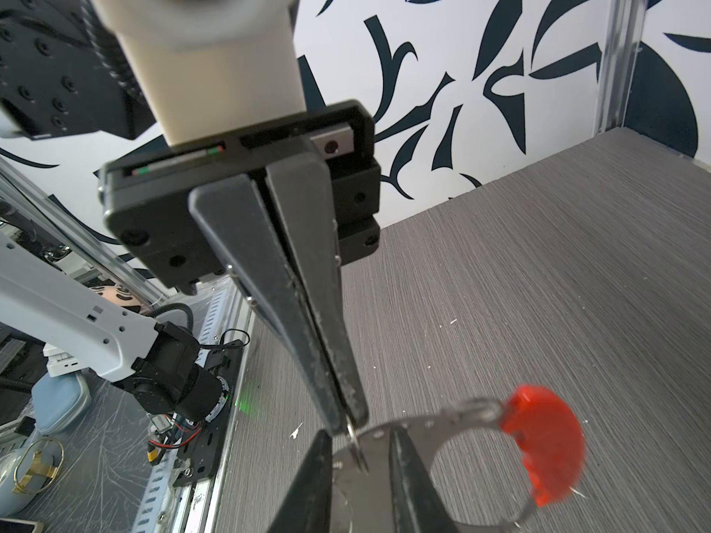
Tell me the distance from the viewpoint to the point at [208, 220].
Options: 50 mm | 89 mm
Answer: 89 mm
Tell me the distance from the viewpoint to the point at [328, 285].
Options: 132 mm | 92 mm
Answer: 92 mm
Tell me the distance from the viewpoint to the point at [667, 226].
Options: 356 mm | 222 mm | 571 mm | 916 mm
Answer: 356 mm
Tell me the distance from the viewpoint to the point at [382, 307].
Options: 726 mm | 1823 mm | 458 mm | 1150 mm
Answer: 458 mm
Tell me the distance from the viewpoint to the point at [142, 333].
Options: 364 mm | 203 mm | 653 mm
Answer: 364 mm
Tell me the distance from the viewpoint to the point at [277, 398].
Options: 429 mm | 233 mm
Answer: 429 mm
